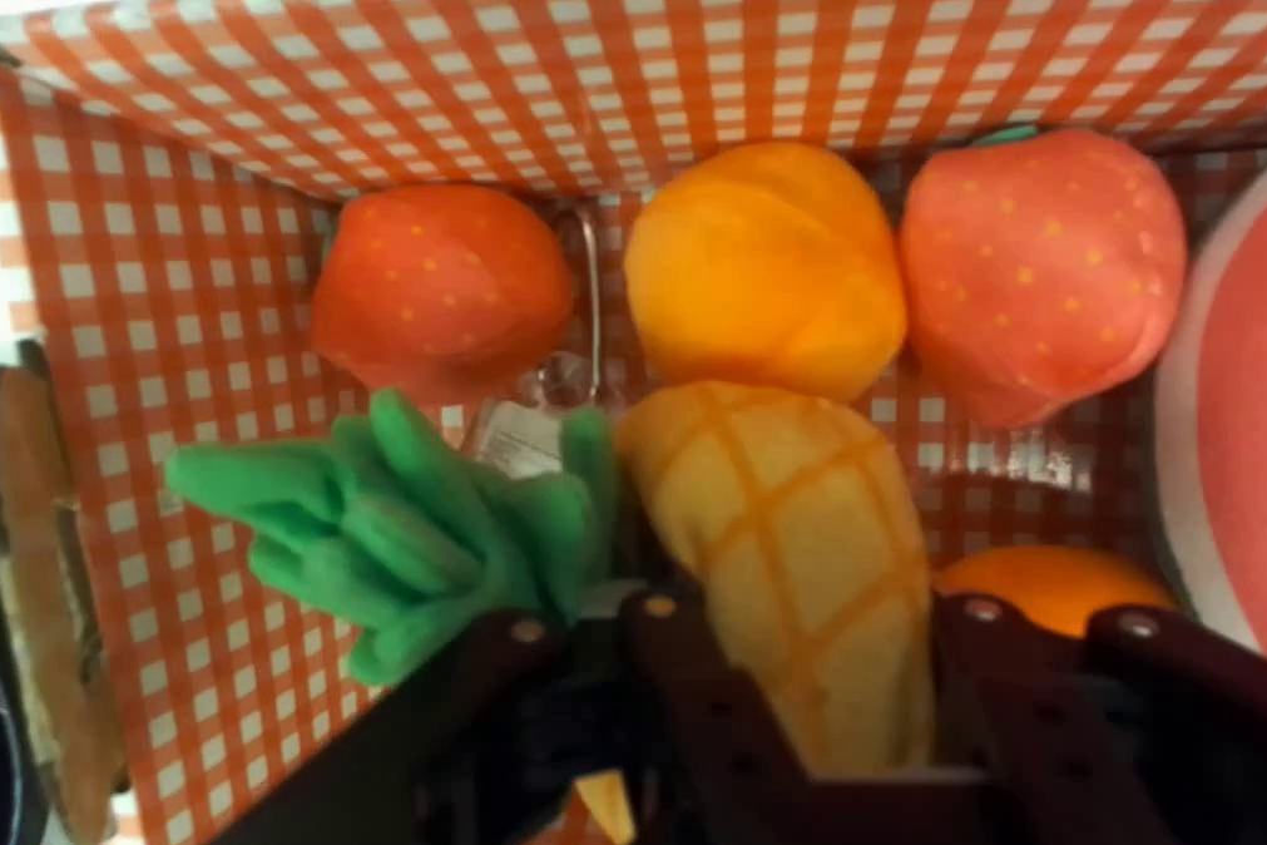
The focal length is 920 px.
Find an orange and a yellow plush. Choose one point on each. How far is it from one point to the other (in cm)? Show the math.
Orange: at (1058, 581), depth ≈ 17.4 cm
Yellow plush: at (763, 271), depth ≈ 16.3 cm
Offset in the image plane ≈ 8.1 cm
Depth offset = 17.4 - 16.3 = 1.1 cm
Distance = √(offset in the image plane² + depth offset²) = √(8.1² + 1.1²) = 8.2 cm
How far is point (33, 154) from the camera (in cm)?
15.4
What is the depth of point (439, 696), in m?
0.107
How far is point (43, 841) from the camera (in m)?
0.203
